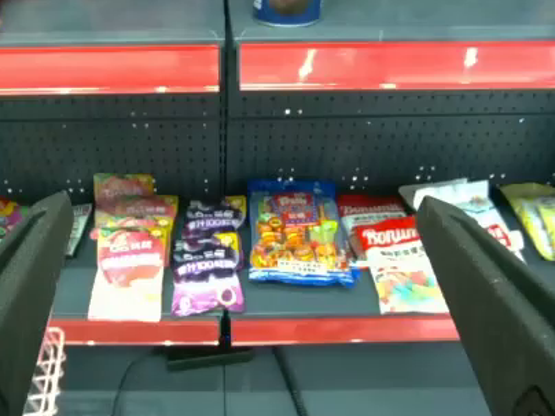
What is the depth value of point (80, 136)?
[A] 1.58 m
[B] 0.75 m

[B]

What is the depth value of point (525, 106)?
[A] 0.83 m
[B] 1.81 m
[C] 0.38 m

[A]

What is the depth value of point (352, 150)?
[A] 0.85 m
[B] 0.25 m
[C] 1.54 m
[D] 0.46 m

[A]

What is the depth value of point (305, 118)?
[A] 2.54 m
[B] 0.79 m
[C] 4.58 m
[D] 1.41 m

[B]

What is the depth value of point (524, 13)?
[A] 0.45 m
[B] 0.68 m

[A]

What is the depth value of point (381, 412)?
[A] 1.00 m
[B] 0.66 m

[A]

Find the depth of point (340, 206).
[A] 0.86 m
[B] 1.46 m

[A]

